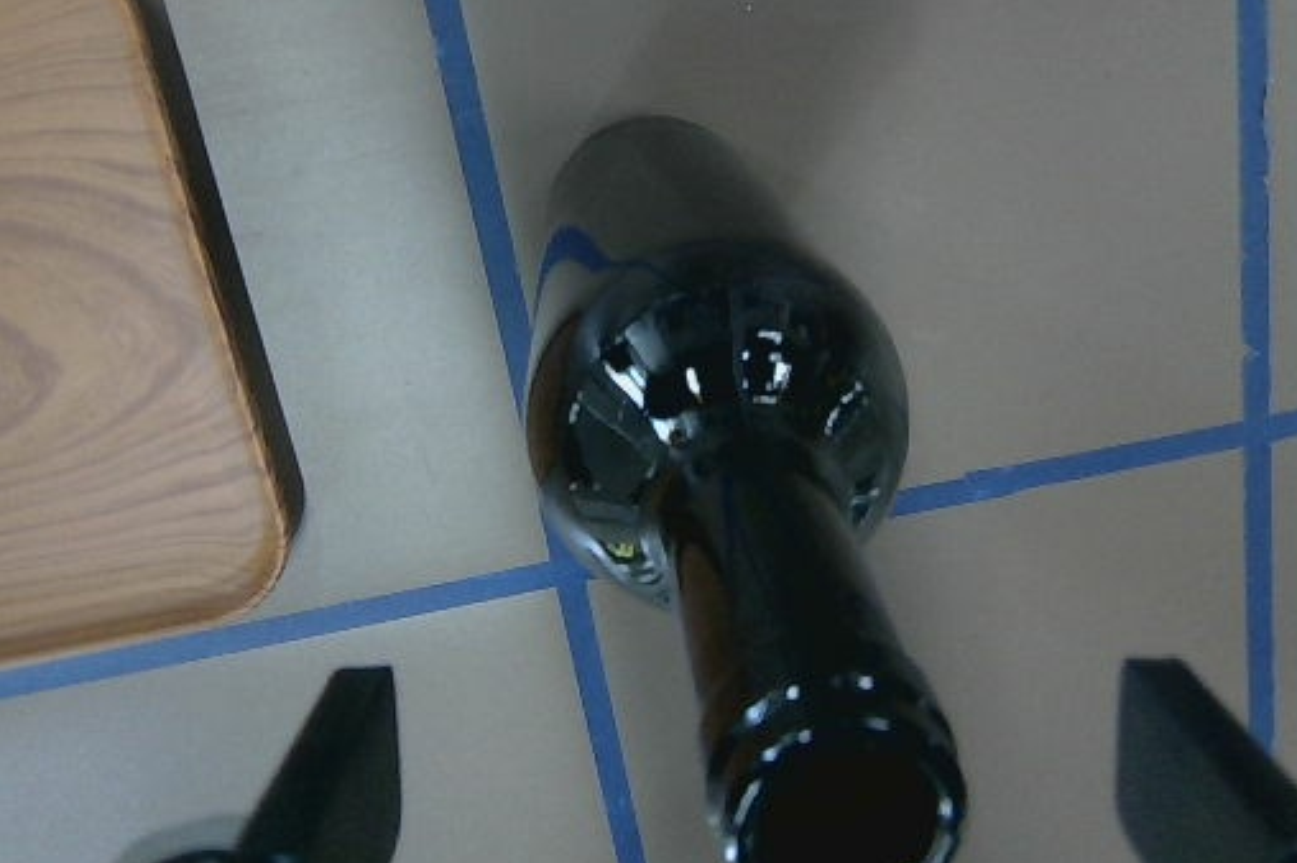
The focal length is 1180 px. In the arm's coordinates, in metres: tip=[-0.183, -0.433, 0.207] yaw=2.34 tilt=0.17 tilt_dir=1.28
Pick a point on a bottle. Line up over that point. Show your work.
Bottle: at (716, 391)
Going straight down, the gripper lands at: (749, 692)
Error right in the image ≈ 0.001 m
Error up in the image ≈ 0.025 m
Image right, in the arm's axes = (cos(yaw), sin(yaw)) = (cos(2.34), sin(2.34)) = (-0.696, 0.718)
Image up, in the arm's axes = (-sin(yaw), cos(yaw)) = (-0.718, -0.696)
Move = error right × image right + error up × image up = 0.001 × (-0.696, 0.718) + 0.025 × (-0.718, -0.696) = (-0.019, -0.017) m
Goal = tip + move = (-0.183, -0.433) + (-0.019, -0.017) = (-0.202, -0.450) m
Distance to move = √((-0.019)² + (-0.017)²) = 0.025 m
Lined up before the move (within 0.02 m)? 0.025 ≥ 0.02, so no
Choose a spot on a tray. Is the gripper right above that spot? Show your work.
Tray: at (65, 460)
Going straight down, the gripper lands at: (749, 692)
Error right in the image ≈ -0.184 m
Error up in the image ≈ -0.055 m (measured parallel to the ground, though from here the point appears above the landing spot)
Image right, in the arm's axes = (cos(yaw), sin(yaw)) = (cos(2.34), sin(2.34)) = (-0.696, 0.718)
Image up, in the arm's axes = (-sin(yaw), cos(yaw)) = (-0.718, -0.696)
Move = error right × image right + error up × image up = -0.184 × (-0.696, 0.718) + (-0.055) × (-0.718, -0.696) = (0.168, -0.094) m
Goal = tip + move = (-0.183, -0.433) + (0.168, -0.094) = (-0.015, -0.527) m
Distance to move = √(0.168² + (-0.094)²) = 0.193 m
Lined up (within 0.02 m)? 0.193 ≥ 0.02, so no
